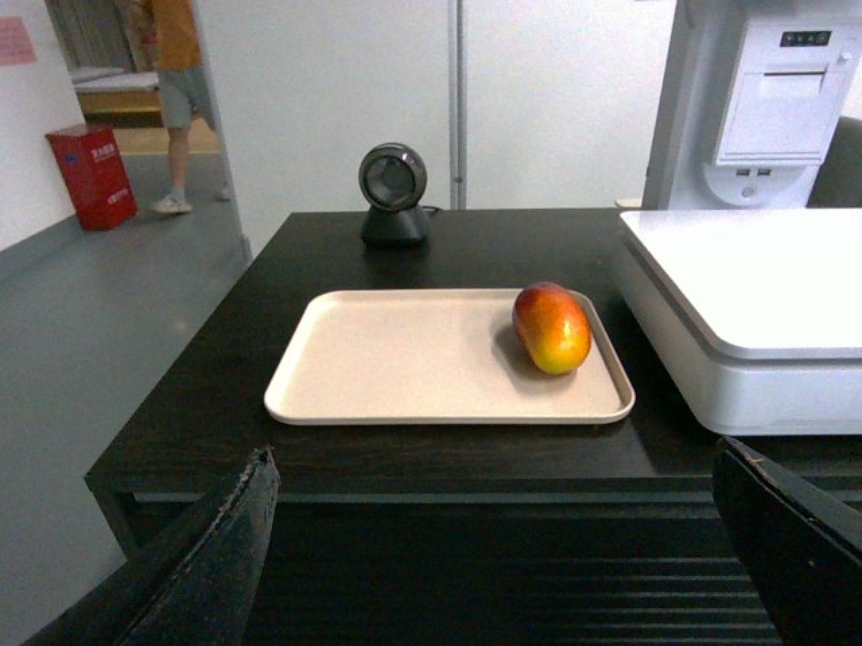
Question: Exceeds 3.8 inches in width: the mango?
A) Yes
B) No
Answer: B)

Question: Along the viewing direction, how far away is the mango?
A) 18 inches
B) 37 inches
Answer: A)

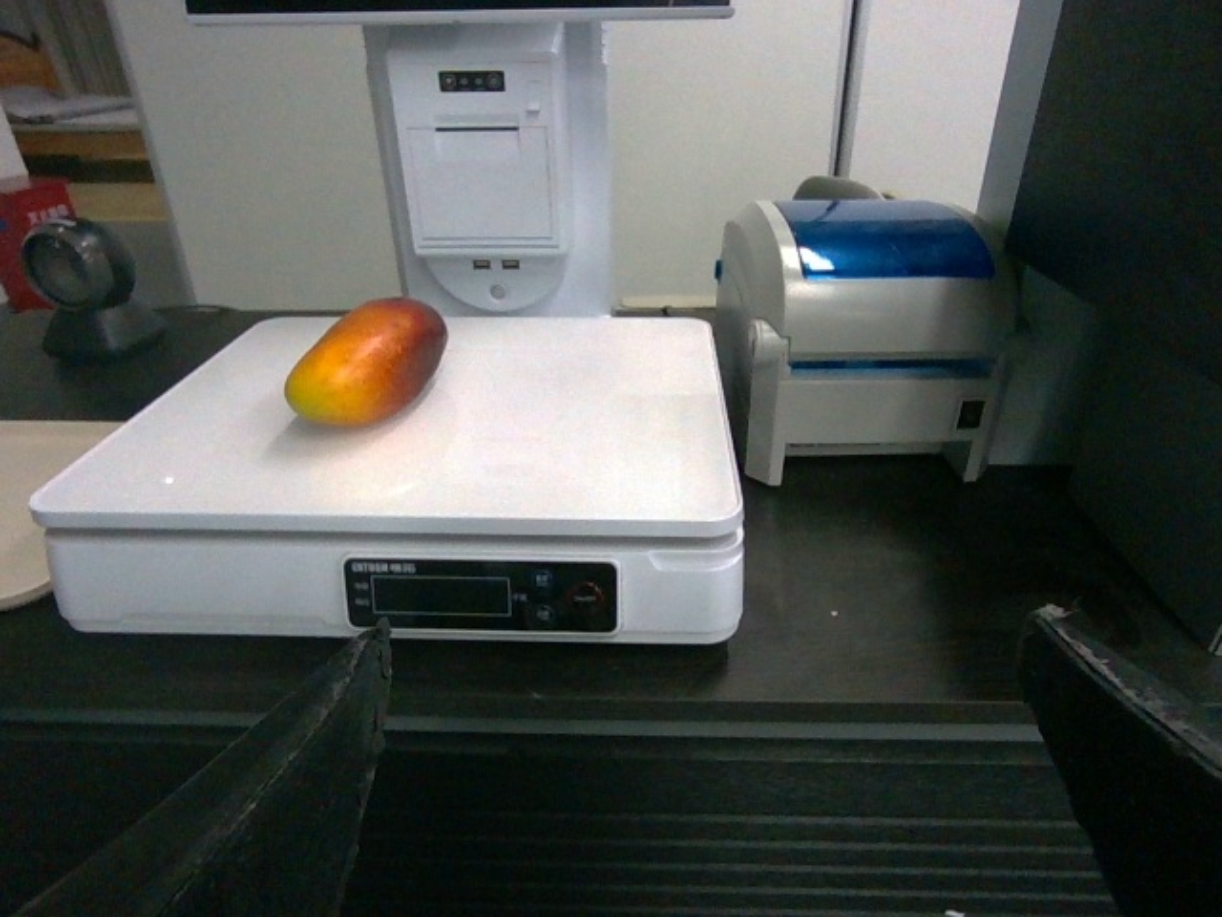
Question: Along the viewing direction, how far away is the mango?
A) 16 inches
B) 9 inches
C) 28 inches
D) 5 inches
Answer: A)

